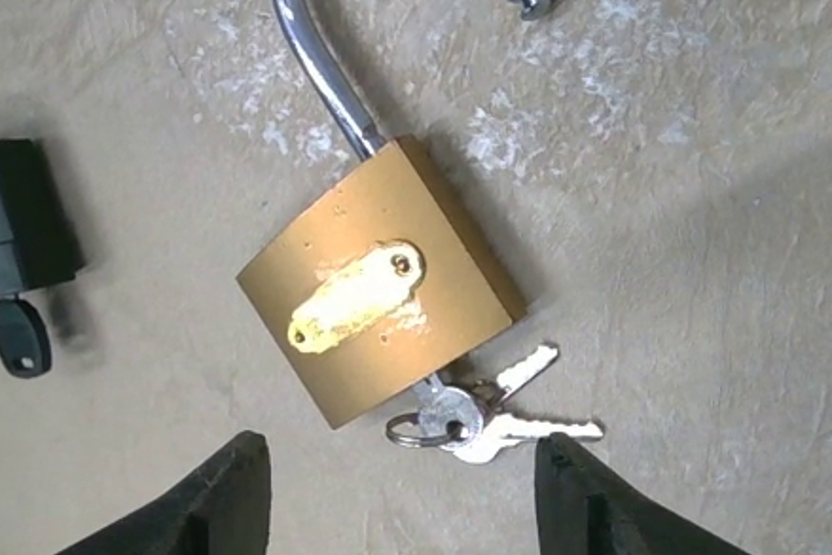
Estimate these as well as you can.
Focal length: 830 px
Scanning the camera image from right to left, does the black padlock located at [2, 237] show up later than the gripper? yes
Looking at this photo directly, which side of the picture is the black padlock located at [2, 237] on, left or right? left
